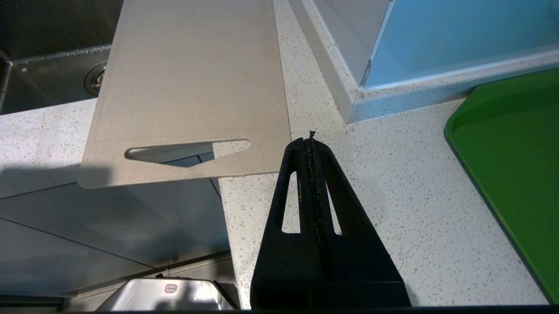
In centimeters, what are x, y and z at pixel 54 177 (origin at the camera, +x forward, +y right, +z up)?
(33.5, -27.4, -2.2)

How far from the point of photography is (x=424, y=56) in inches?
11.90

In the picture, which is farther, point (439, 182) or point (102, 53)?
point (102, 53)

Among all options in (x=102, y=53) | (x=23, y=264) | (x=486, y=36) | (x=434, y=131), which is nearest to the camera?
(x=486, y=36)

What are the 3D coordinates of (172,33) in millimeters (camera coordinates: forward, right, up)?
(428, -167, 194)

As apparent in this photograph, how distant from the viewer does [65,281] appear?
821 millimetres

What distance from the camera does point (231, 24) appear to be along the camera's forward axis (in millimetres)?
440

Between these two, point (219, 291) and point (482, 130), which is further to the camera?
point (219, 291)

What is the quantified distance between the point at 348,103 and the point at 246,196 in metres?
0.159

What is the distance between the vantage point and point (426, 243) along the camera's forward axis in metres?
0.286

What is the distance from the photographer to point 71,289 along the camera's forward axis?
912 mm

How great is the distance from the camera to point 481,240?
287 mm

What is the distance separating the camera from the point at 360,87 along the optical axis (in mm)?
322

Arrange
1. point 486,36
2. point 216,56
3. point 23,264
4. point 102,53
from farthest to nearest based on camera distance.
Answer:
1. point 102,53
2. point 23,264
3. point 216,56
4. point 486,36

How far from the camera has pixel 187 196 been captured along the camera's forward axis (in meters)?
0.507

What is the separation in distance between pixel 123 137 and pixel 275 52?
23.7cm

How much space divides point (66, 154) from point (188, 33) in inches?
9.48

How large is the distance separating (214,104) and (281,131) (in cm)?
9.7

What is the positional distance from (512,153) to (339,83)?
229 millimetres

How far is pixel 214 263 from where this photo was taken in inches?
42.59

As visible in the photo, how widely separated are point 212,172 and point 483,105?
342mm

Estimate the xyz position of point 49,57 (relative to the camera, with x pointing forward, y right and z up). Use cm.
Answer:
(69.4, -58.1, 25.6)

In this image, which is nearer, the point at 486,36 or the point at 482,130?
the point at 486,36
